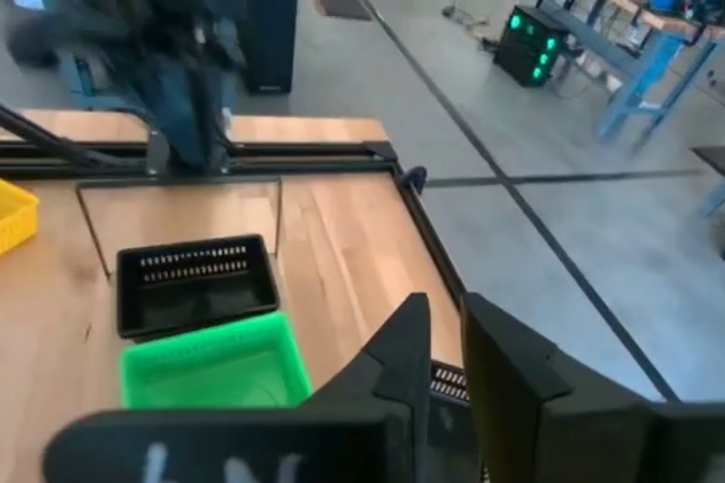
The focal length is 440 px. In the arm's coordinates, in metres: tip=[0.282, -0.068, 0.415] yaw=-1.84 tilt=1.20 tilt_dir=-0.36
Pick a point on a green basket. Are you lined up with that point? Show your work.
Green basket: pixel (224, 366)
Where the gripper would land if lowered straight down: below the image
Gap right in the image: about -0.129 m
Gap up in the image: about 0.188 m
Image right, in the arm's axes = (cos(yaw), sin(yaw)) = (cos(-1.84), sin(-1.84)) = (-0.266, -0.964)
Image up, in the arm's axes = (-sin(yaw), cos(yaw)) = (0.964, -0.266)
Move = gap right * image right + gap up * image up = -0.129 * (-0.266, -0.964) + 0.188 * (0.964, -0.266) = (0.216, 0.074) m
New position = tip + move = (0.282, -0.068) + (0.216, 0.074) = (0.498, 0.006) m
Length of the move = sqrt(0.216^2 + 0.074^2) = 0.228 m
Lined up (within 0.02 m)? 0.228 >= 0.02, so no
